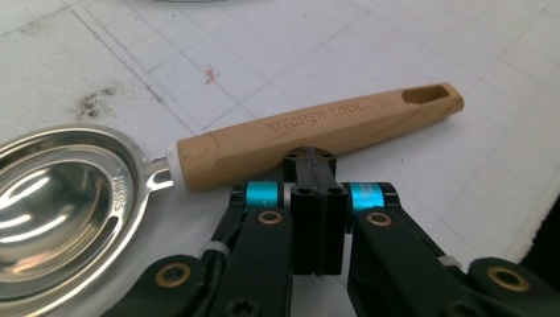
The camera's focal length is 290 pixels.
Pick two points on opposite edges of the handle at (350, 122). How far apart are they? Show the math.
True size ≈ 12.0 cm
Edge pixels: (171, 170), (460, 94)
Size in pixels = √((460 - 171)² + (170 - 94)²) = 299 px
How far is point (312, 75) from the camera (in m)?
0.140
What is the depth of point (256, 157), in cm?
9.9
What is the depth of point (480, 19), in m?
0.163
